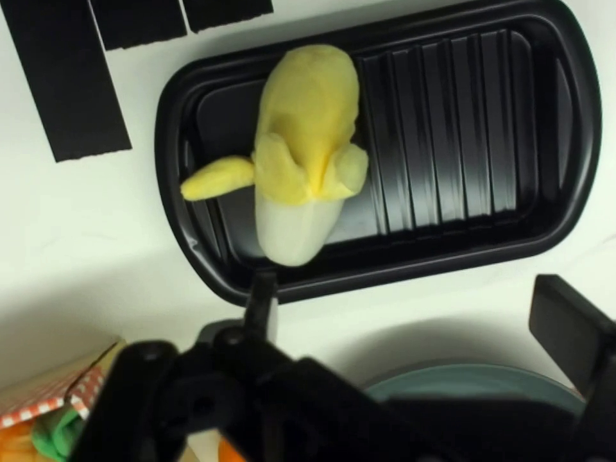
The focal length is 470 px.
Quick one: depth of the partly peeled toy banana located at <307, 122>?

Approx. 0.230 m.

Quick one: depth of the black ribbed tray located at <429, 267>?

Approx. 0.293 m.

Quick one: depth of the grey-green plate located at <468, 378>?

Approx. 0.337 m.

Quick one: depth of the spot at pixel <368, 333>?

Approx. 0.342 m.

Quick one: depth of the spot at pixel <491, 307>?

Approx. 0.336 m.

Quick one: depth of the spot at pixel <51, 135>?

Approx. 0.295 m.

